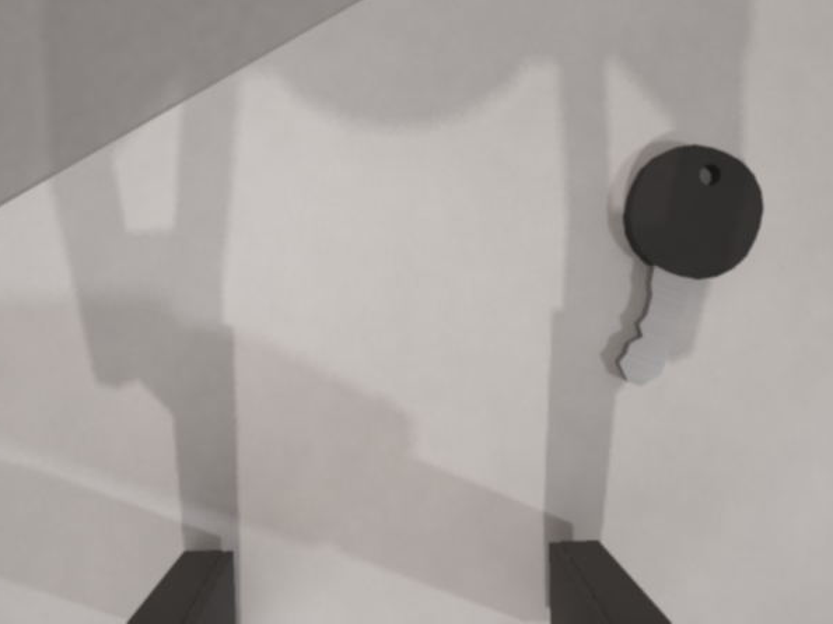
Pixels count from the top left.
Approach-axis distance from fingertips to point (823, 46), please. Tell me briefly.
Looks like 0.5 cm.
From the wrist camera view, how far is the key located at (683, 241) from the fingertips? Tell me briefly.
8.7 cm in a straight line.
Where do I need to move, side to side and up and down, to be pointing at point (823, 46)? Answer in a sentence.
You'd go 8.3 cm right and 10.5 cm up.
